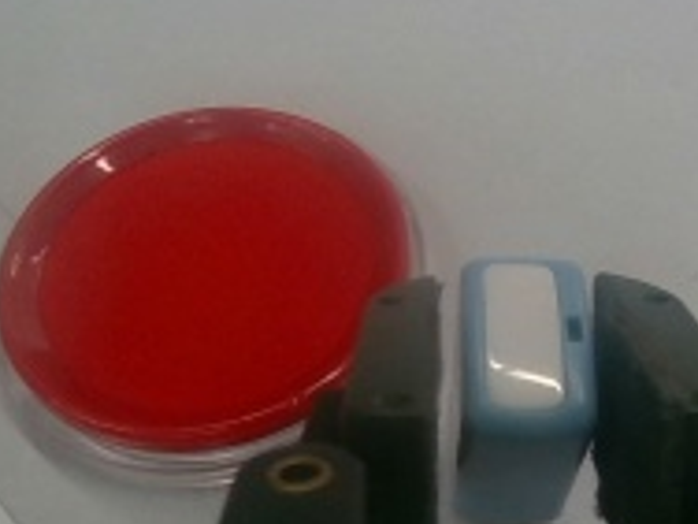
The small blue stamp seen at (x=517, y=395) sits 3 inches from the camera.
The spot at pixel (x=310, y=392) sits 5 inches from the camera.
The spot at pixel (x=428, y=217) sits 7 inches from the camera.
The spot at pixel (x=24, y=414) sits 6 inches from the camera.
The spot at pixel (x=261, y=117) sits 7 inches from the camera.
